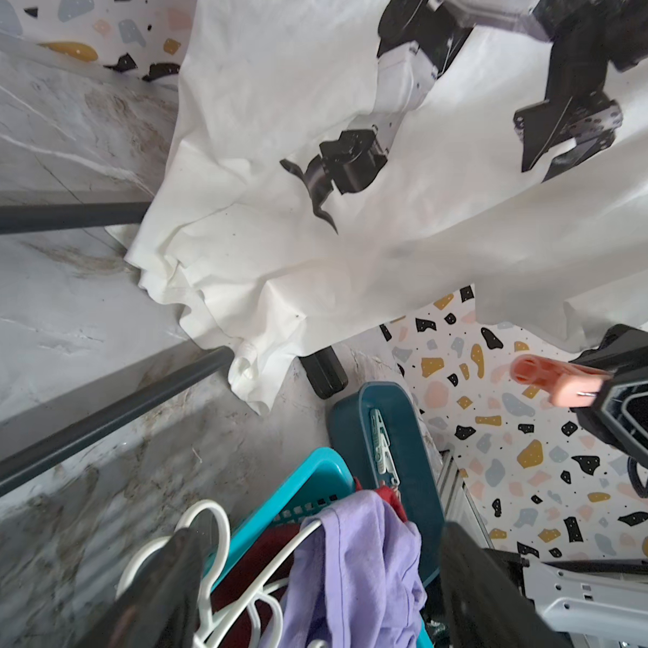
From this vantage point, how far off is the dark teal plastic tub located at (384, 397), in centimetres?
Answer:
It's roughly 58.0 cm from the lens.
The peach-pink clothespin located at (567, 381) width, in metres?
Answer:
0.019 m
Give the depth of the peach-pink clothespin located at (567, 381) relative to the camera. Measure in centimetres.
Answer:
I'd estimate 16.4 cm.
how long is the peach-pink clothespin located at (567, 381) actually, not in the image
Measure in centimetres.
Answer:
Approximately 4.0 cm.
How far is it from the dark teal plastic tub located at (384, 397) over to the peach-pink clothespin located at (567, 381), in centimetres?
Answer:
I'd say 42.1 cm.
